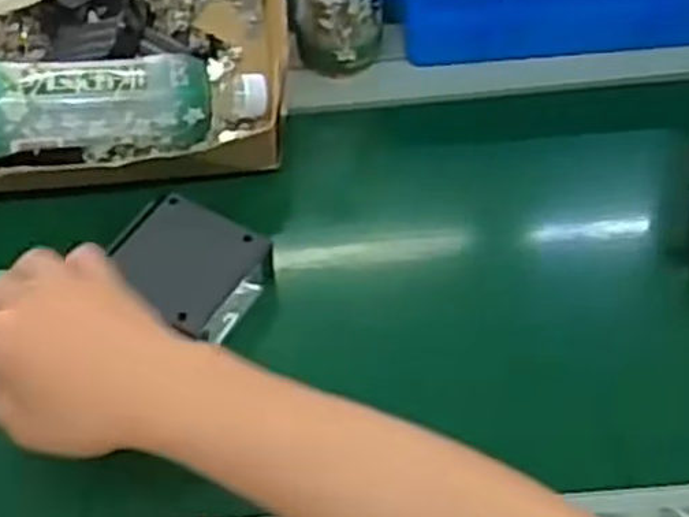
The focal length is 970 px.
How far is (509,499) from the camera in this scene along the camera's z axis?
0.408m

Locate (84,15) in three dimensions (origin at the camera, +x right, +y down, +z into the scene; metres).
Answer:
(-0.209, -0.195, 0.748)

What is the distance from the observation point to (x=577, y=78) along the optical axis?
79.4cm

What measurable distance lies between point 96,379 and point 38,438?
44mm

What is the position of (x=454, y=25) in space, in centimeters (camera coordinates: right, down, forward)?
(7.8, -17.0, 70.6)

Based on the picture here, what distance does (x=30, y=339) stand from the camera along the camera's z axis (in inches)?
18.71

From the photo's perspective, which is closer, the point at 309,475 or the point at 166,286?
the point at 309,475

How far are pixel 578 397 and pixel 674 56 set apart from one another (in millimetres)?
317

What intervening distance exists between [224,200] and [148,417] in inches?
10.41

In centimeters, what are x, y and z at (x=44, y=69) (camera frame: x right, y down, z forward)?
(-20.2, -12.8, 62.9)

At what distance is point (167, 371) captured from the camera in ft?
1.535

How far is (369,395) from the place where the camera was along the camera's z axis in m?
0.624

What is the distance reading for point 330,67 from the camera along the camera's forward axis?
73.2cm

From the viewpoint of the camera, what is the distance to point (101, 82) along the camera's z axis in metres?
0.633

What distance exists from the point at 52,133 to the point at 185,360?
24.2 cm

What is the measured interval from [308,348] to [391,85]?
0.731 ft

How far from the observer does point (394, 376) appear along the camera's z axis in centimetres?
62.5

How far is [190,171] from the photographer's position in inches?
25.76

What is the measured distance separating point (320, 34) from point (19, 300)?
1.058ft
